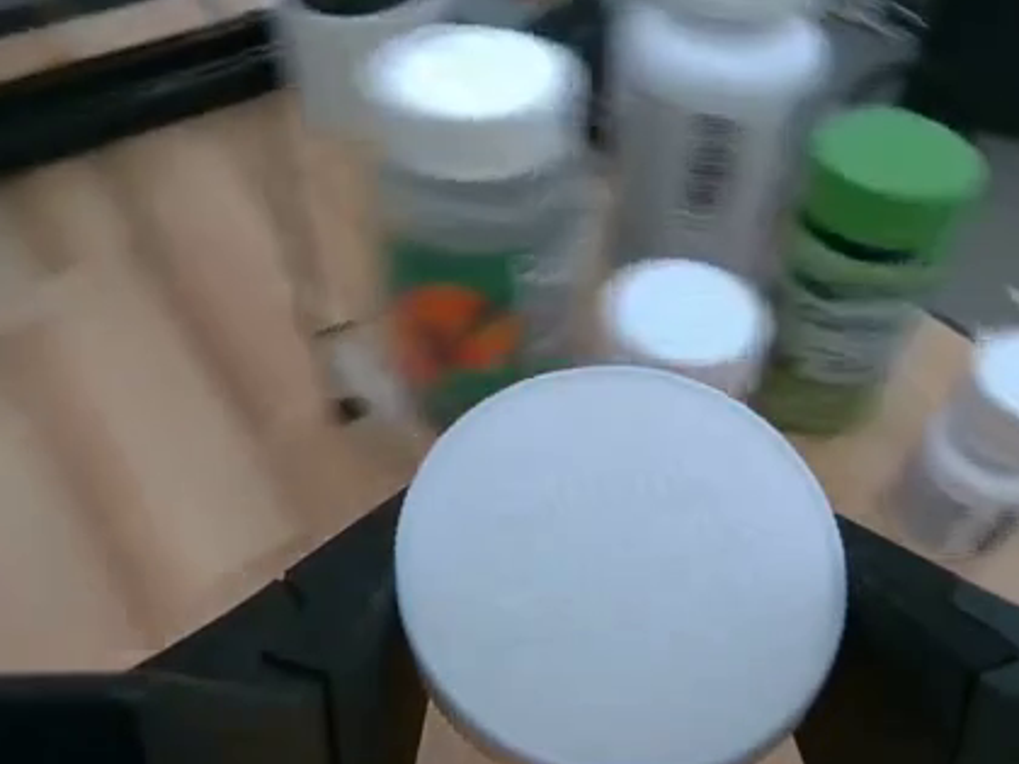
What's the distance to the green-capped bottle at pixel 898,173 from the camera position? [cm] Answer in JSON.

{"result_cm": 20.8}

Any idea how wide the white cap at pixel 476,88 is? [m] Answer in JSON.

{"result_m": 0.054}

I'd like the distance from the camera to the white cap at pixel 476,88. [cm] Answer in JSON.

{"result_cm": 19.2}

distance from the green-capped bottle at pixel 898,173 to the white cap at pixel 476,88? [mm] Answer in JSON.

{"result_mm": 114}

